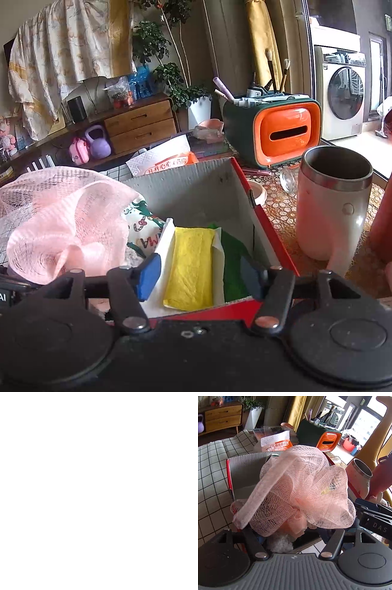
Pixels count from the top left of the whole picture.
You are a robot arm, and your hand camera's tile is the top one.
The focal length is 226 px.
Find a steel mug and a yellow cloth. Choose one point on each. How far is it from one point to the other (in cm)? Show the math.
Steel mug: pixel (333, 205), depth ~ 19.3 cm
Yellow cloth: pixel (190, 268), depth ~ 20.4 cm
Difference in the image plane ~ 15.1 cm
Depth difference = 20.4 - 19.3 = 1.1 cm
Straight-line distance = sqrt(difference in the image plane**2 + depth difference**2) = sqrt(15.1**2 + 1.1**2) = 15.1 cm
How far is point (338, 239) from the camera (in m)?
0.187
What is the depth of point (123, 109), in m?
1.500
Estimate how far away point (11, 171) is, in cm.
141.7
